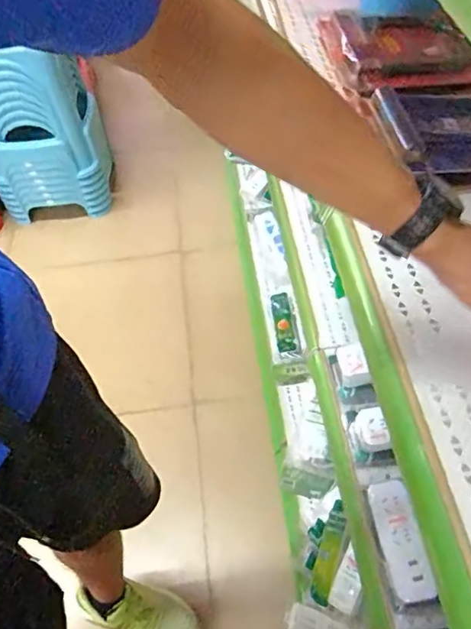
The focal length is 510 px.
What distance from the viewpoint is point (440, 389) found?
461mm

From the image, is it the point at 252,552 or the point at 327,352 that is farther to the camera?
the point at 252,552

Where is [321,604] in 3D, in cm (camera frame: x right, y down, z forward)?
(15.7, 52.5, 90.2)

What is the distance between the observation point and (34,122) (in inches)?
63.57

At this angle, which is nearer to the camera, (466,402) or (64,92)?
(466,402)

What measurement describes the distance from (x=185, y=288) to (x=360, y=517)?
49.35 inches

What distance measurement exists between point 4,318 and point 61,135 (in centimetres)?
140.1

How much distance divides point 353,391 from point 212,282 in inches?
41.95

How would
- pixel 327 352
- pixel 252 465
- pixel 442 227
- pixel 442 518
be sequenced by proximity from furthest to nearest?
pixel 252 465 > pixel 327 352 > pixel 442 518 > pixel 442 227

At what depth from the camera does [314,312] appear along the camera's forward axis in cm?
92.4

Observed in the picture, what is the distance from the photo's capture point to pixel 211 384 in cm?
152.4

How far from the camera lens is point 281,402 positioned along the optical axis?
4.002 feet

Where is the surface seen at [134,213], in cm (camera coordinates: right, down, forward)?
(-42.3, -42.2, 217.7)

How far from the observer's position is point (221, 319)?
1.690 m

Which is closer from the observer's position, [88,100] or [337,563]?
[337,563]

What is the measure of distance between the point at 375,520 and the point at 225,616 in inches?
25.84

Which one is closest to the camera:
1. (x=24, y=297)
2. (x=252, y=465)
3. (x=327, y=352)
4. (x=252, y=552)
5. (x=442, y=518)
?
(x=442, y=518)

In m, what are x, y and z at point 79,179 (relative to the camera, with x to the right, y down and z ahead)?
(-0.526, -0.457, 1.764)

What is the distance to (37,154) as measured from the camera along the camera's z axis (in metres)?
1.672

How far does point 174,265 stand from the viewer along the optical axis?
6.301 feet

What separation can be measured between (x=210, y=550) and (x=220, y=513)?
0.310 ft

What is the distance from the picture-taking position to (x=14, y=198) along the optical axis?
1791 millimetres

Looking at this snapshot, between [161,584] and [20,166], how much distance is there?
1329 mm
